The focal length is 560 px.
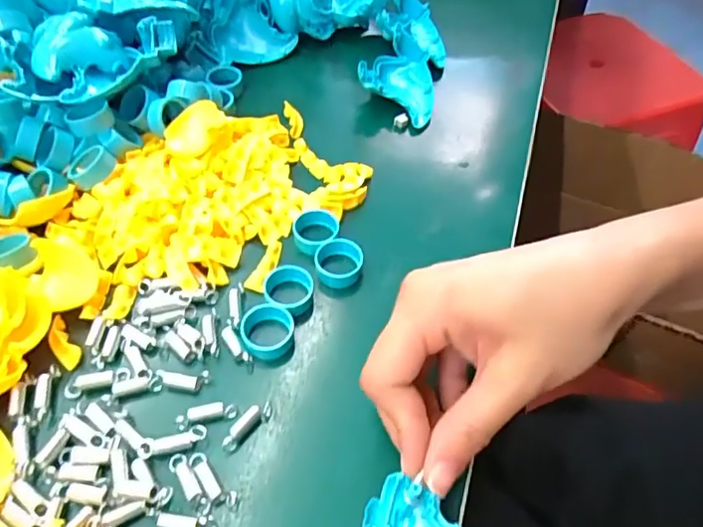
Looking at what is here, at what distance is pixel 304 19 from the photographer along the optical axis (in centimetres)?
40.7

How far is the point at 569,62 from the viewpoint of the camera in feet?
2.919

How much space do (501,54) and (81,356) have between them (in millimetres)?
373

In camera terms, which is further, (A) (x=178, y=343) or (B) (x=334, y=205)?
(B) (x=334, y=205)

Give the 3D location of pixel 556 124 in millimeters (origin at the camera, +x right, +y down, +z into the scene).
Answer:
(258, -175, 715)

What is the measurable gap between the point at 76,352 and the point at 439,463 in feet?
0.584

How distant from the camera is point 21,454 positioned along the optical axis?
9.34 inches

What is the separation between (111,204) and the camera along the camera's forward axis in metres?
0.306

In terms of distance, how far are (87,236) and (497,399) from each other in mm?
230

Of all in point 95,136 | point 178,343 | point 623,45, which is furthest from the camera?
point 623,45

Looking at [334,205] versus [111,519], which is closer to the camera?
[111,519]

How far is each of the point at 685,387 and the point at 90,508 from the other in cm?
54.5

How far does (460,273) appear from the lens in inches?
8.47

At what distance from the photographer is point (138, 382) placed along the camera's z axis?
0.259 metres

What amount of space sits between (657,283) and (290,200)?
19.2 centimetres

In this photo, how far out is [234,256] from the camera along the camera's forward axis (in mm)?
304

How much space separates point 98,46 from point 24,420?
223 millimetres

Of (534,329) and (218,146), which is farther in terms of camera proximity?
(218,146)

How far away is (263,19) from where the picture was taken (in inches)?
16.07

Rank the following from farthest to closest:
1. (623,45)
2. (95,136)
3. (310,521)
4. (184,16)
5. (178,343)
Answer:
(623,45)
(184,16)
(95,136)
(178,343)
(310,521)

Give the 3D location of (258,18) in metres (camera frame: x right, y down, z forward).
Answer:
(-0.068, -0.179, 0.409)

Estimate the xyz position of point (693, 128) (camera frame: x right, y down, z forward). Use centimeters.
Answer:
(52.5, -20.7, 87.6)

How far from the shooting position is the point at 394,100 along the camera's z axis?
37.8 cm
